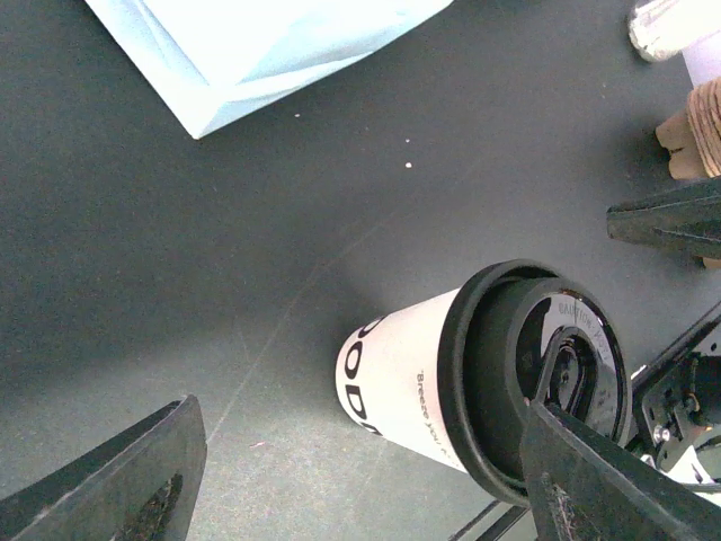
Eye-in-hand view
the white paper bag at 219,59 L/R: Left.
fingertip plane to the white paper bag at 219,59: 11.1 centimetres.
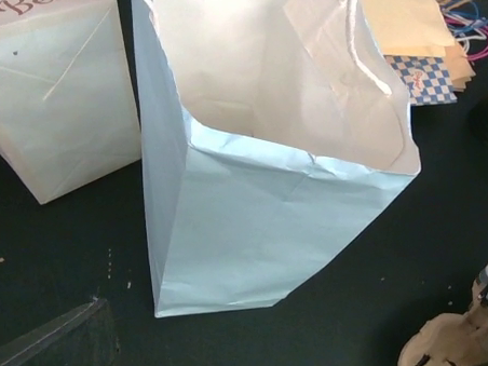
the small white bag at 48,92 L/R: Left.
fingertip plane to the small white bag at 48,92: 23.7 centimetres.
